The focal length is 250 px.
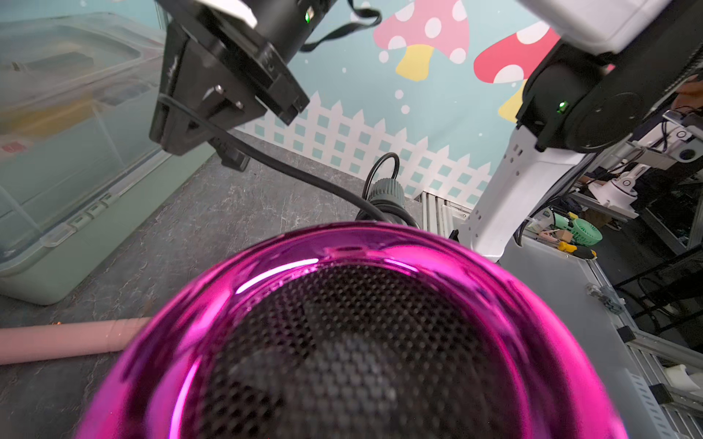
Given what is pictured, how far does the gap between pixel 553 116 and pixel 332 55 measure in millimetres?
479

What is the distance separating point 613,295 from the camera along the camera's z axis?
0.639 meters

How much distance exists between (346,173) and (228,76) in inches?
21.09

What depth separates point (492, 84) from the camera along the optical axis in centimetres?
53.7

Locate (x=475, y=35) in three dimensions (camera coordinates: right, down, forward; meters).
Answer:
(0.241, -0.332, 0.490)

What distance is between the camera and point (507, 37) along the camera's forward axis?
482mm

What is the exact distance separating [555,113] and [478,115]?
0.377 metres

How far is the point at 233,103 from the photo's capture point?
7.30 inches

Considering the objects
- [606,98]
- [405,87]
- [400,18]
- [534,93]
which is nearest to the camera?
[606,98]

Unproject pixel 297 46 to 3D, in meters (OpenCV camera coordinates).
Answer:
(-0.043, -0.116, 0.183)

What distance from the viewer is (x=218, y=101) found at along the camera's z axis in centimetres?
17.9

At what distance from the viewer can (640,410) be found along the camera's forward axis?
0.462m

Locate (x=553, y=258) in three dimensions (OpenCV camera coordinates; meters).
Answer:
(0.573, 0.123, 0.708)

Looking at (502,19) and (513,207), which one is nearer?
(513,207)

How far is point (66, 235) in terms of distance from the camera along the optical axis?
0.903 ft

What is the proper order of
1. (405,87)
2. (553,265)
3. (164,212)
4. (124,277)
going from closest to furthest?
(124,277), (164,212), (405,87), (553,265)

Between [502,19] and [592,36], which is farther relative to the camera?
[502,19]

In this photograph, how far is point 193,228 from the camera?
0.447 m

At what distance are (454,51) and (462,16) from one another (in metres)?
0.056

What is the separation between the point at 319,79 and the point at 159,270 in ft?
1.641

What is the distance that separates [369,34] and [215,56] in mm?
475

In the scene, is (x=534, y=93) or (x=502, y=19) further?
(x=502, y=19)

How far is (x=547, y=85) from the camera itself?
0.822 feet
